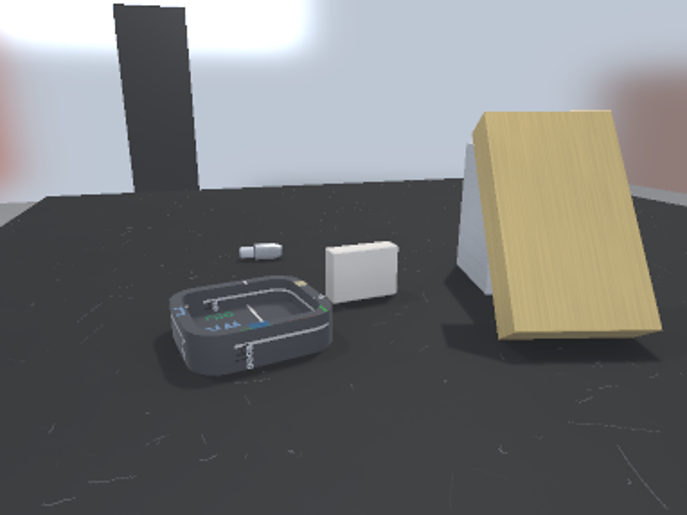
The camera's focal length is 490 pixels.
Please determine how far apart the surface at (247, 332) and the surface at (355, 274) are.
11.4cm.
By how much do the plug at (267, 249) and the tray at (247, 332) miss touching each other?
10.7cm.
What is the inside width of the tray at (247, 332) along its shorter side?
6.2cm.
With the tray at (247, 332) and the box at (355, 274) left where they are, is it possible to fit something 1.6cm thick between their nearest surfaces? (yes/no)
Yes.
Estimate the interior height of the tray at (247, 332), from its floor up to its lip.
1.6cm.
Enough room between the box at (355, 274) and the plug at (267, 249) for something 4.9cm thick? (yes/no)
Yes.
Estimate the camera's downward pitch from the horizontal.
17 degrees.
